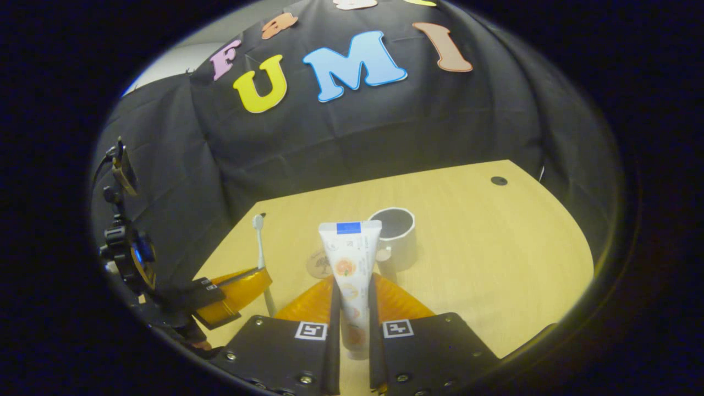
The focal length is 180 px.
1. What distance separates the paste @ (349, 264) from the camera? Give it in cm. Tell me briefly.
12.5 cm.
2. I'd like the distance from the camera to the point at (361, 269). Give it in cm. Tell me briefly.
12.4 cm.
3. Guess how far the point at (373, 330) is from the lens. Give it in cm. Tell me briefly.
Estimated at 7.1 cm.
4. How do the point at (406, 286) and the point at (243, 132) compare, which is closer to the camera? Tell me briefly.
The point at (406, 286) is closest.
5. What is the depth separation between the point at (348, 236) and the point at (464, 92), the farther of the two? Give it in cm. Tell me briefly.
Just about 29.0 cm.
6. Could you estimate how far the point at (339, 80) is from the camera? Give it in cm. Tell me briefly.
49.4 cm.
